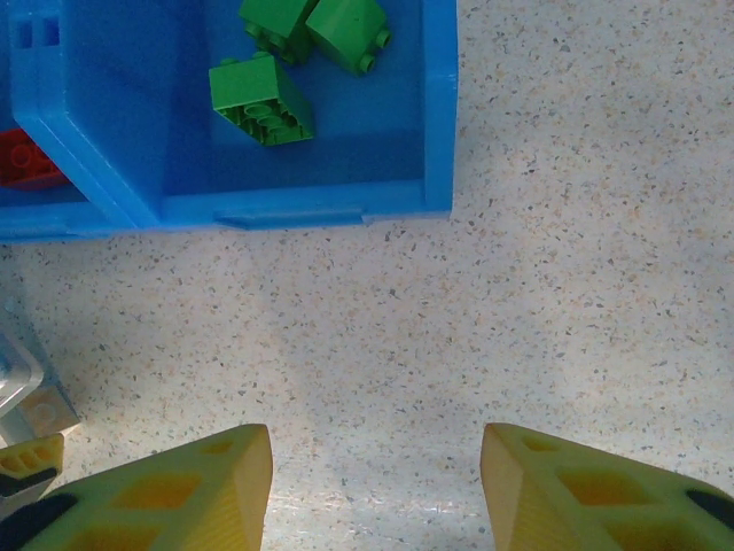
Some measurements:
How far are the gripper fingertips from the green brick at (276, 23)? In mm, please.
Close to 221 mm.

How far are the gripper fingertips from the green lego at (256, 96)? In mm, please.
Close to 164 mm.

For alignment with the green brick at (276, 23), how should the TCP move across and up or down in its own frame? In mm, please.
It's 50 mm left and 89 mm up.

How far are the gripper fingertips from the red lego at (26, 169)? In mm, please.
Close to 284 mm.

